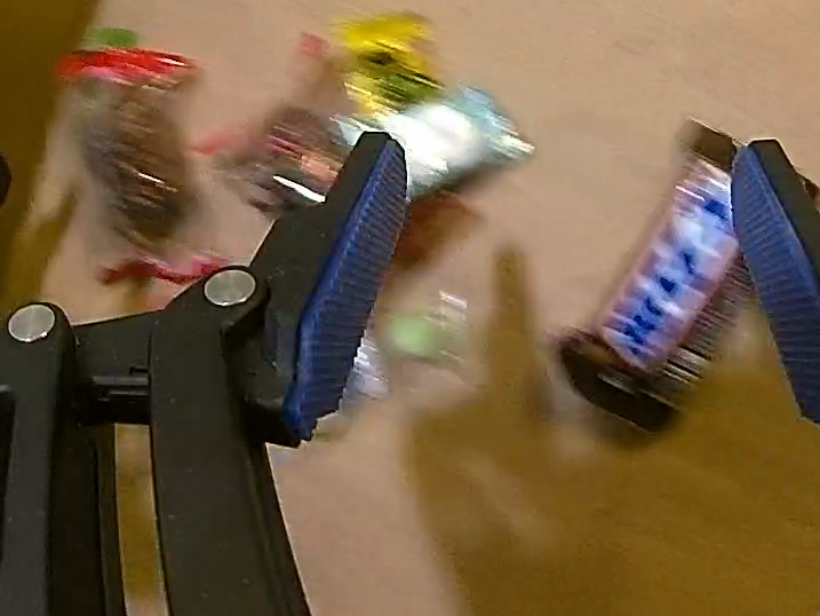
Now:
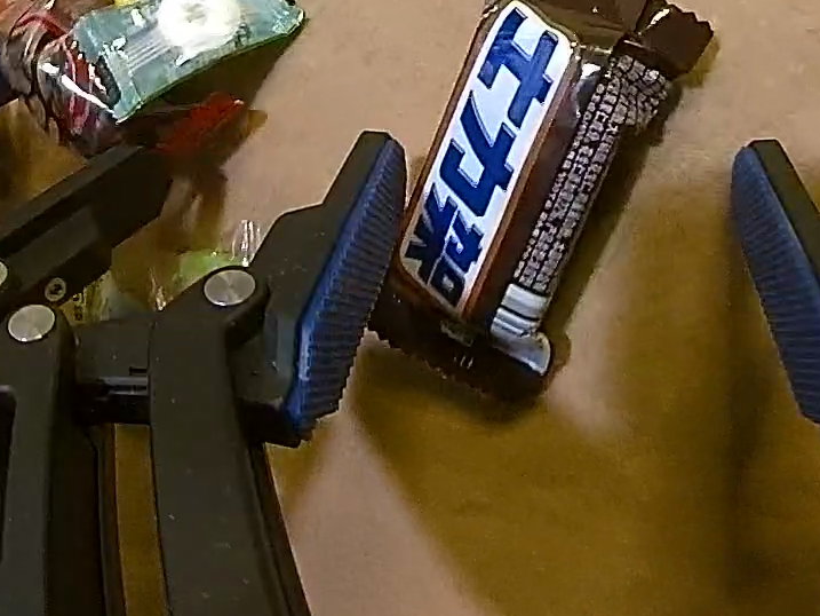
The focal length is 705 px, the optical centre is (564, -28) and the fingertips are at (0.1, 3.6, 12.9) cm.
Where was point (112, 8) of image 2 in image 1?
[349, 119]
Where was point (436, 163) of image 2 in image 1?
[637, 264]
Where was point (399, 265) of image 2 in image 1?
[600, 334]
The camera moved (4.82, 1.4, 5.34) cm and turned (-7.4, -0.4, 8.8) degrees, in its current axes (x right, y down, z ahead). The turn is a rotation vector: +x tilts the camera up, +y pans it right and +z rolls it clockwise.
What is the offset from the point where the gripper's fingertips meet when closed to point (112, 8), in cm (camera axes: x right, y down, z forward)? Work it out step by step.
Same point in image 1: (349, 119)
Lens distortion: too large to triangulate
Estimated depth: about 12.4 cm
Right of the camera: about -9.4 cm
Down from the camera: about 0.7 cm
Offset = (right, down, depth) - fingertips = (-9.4, 0.7, 12.4) - (0.1, 3.6, 12.9) = (-9.5, -2.9, -0.5) cm
Would closing now pinch that exact spot? no
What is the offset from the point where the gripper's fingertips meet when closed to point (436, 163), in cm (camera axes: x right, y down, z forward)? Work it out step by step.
Same point in image 1: (637, 264)
Lens distortion: significant, but it mostly cancels in the depth
With the camera's turn undone = (637, 264) rotated by (7.4, 0.4, -8.8) degrees = (674, 149)
Disparity in x = 674 - 436 = 238 px
Pixels from centre = 674 - 564 = 110 px
Depth = (focal length * move right - pixels from centre * move ahead) / disparity = (705 * 4.82 - 110 * 5.34) / 238 = (3398.1 - 587.4) / 238 = 2810.7 / 238 = 11.8 cm
Right of the camera = (x - centre x) * depth / focal length = (436 - 564) * 11.8 / 705 = -2.1 cm
Down from the camera = (y - centre y) * depth / focal length = (163 - (-28)) * 11.8 / 705 = 3.2 cm
Offset = (right, down, depth) - fingertips = (-2.1, 3.2, 11.8) - (0.1, 3.6, 12.9) = (-2.2, -0.4, -1.1) cm
Would closing now pinch that exact spot? maybe
